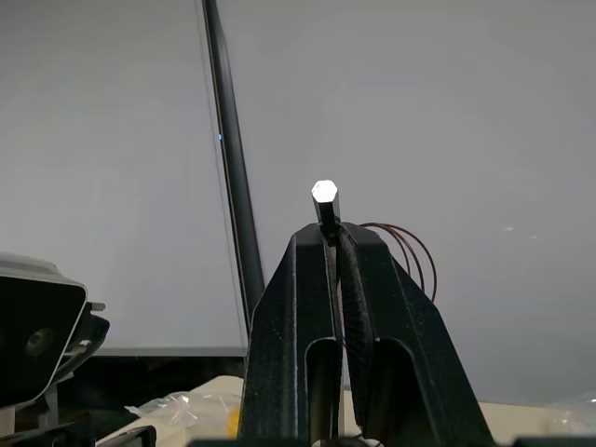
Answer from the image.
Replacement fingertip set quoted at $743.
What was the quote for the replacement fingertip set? $743
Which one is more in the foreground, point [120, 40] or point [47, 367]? Point [47, 367]
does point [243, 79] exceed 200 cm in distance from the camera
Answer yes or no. No
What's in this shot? A wrist-camera view of black gripper jaws closed on a thin metal hex rod, with pale panels, a few looped wires and some clear plastic in the background.
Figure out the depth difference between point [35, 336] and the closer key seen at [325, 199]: 3.4 cm
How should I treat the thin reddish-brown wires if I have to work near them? Gently; don't snag or pull them.
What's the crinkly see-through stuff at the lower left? Clear plastic, probably a bag
